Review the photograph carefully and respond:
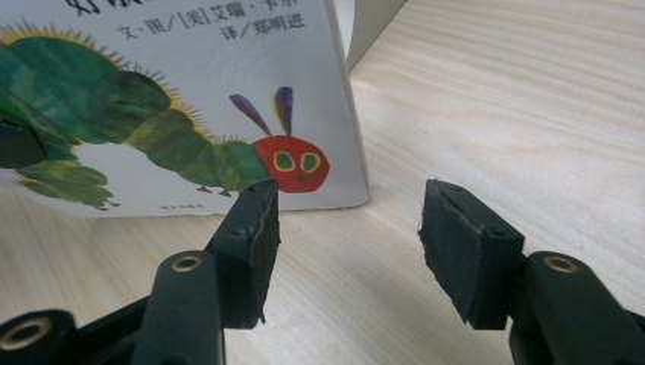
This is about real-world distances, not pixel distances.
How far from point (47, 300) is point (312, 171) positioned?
0.19m

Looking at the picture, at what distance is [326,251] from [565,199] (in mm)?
107

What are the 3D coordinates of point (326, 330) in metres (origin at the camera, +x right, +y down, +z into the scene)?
(0.002, 0.066, 0.146)

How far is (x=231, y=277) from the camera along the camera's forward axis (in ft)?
0.23

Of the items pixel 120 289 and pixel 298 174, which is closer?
pixel 298 174

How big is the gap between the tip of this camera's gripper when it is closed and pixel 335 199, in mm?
46

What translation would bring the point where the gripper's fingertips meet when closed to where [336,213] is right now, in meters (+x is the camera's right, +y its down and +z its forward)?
(-0.001, 0.009, 0.055)

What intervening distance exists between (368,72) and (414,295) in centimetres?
12.9

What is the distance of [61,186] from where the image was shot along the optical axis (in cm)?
16.7

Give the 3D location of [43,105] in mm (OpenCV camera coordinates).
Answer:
(-97, -27, 114)

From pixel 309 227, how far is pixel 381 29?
0.13 metres

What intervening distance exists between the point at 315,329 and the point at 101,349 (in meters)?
0.10

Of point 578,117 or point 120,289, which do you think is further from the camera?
point 120,289

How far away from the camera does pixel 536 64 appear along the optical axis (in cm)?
17.0

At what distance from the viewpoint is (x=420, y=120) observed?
176mm

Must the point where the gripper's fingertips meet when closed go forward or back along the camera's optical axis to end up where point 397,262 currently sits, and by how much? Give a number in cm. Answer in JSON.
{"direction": "forward", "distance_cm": 3.7}

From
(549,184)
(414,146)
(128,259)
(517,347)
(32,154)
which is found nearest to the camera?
(517,347)

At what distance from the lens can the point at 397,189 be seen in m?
0.16

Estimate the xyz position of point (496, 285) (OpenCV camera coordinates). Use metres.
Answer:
(0.037, 0.022, 0.070)

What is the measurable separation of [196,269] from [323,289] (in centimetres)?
9.8

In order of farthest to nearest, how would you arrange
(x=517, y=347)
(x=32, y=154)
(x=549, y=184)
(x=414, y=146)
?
(x=414, y=146) > (x=549, y=184) > (x=32, y=154) > (x=517, y=347)

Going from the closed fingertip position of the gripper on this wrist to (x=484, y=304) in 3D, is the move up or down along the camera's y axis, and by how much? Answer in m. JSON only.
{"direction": "down", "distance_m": 0.020}

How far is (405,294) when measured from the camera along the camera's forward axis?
0.468 ft

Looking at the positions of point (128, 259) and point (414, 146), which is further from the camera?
point (128, 259)

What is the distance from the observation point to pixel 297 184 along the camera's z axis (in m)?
0.15

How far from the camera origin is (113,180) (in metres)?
0.16

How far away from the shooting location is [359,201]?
15.9 cm
